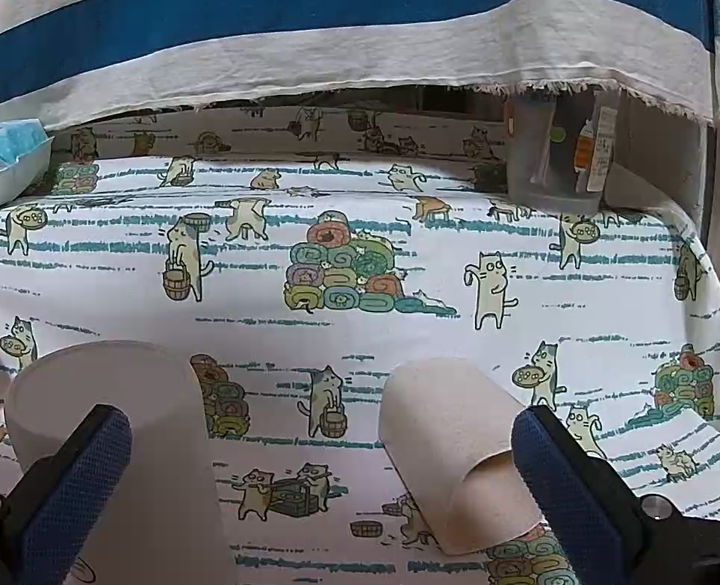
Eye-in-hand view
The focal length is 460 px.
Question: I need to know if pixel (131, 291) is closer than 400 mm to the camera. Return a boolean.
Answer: true

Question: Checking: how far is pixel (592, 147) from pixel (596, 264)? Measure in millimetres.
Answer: roughly 87 mm

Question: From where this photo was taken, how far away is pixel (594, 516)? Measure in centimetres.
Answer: roughly 6.9 cm

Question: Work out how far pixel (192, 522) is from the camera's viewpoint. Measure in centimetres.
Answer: roughly 14.1 cm

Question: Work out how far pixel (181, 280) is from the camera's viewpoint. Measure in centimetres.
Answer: roughly 27.8 cm

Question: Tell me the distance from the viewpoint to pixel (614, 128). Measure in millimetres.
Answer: roughly 274 mm

